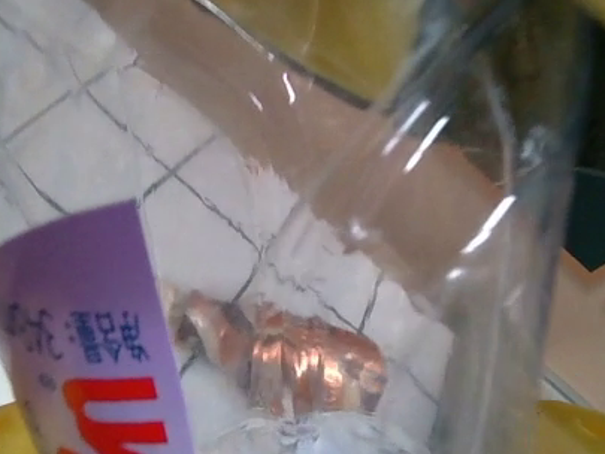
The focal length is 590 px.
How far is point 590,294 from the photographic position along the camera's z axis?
586 millimetres

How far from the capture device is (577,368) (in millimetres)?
635

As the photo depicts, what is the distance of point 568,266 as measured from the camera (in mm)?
578

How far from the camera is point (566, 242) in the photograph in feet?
1.86

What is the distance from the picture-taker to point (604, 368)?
0.62 metres

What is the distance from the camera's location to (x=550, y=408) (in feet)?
0.28

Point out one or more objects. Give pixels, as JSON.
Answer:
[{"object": "purple-labelled bottle", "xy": [260, 226]}]

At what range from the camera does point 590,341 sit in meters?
0.61

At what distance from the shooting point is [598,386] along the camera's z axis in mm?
638
